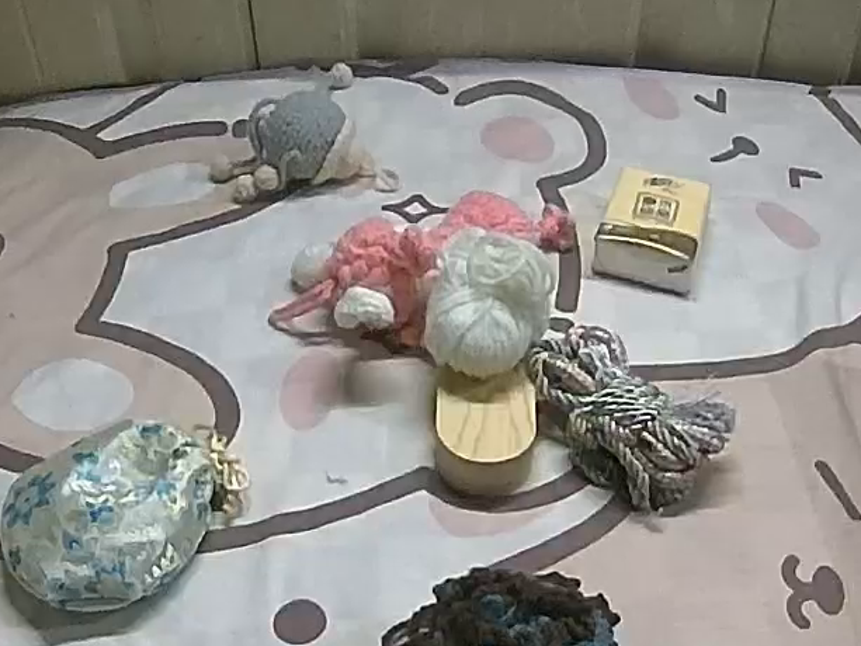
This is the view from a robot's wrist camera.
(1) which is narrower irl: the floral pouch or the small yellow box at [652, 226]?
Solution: The small yellow box
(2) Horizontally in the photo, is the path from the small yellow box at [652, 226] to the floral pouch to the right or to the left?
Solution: Left
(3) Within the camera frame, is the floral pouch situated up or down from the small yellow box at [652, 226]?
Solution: Down
